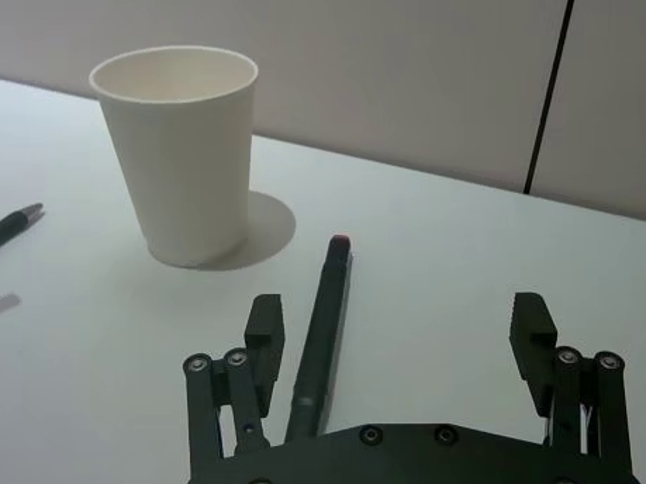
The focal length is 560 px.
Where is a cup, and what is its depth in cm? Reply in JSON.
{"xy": [178, 104], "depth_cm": 26.6}
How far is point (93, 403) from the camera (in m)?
0.25
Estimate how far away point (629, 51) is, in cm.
35.6
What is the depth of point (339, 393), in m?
0.27
